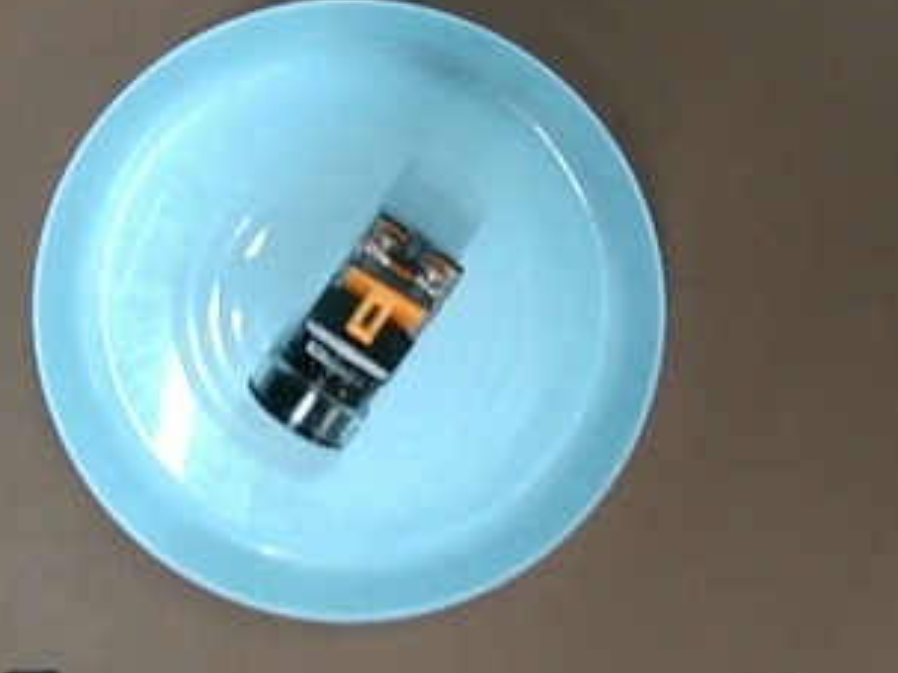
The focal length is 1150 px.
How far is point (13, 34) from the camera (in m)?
0.335
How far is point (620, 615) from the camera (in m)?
0.378
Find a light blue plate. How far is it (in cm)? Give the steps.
Pixel: (235, 173)
Opposite edges: (34, 311), (662, 311)
Size in pixels = 662 - 34 = 628 px
True size: about 18.5 cm
Distance = focal length * true size / size in pixels = 1150 * 18.5 / 628 = 33.9 cm
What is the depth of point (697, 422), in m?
0.371
